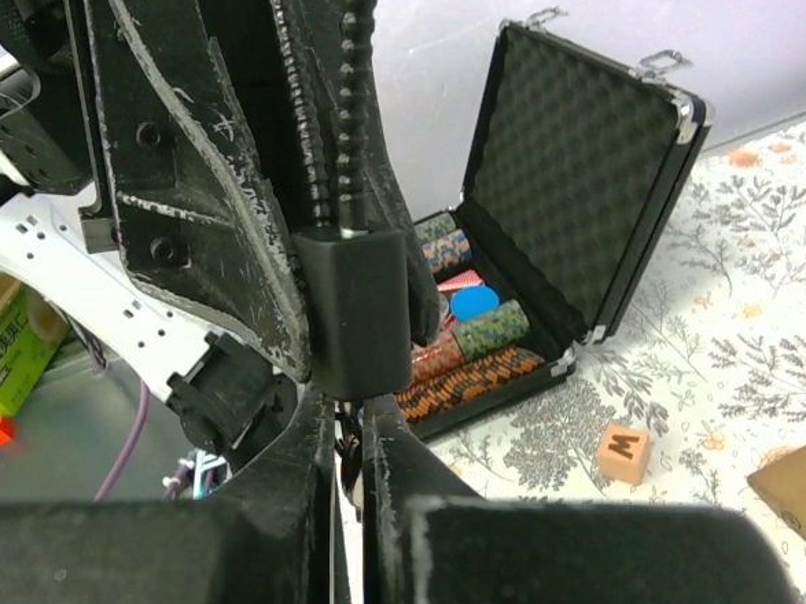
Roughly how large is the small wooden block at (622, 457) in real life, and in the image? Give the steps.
True size ≈ 4.0 cm
Endpoints: (616, 480), (630, 428)
Size in pixels = sqrt((630 - 616)^2 + (480 - 428)^2) = 54 px
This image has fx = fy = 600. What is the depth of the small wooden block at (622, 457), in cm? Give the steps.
Distance = focal length * true size / size in pixels = 600 * 4.0 / 54 = 44.4 cm
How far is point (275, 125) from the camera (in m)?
0.135
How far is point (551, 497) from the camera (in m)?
0.475
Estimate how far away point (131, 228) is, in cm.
15.4
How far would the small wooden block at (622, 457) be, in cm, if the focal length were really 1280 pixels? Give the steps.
Distance = focal length * true size / size in pixels = 1280 * 4.0 / 54 = 94.8 cm
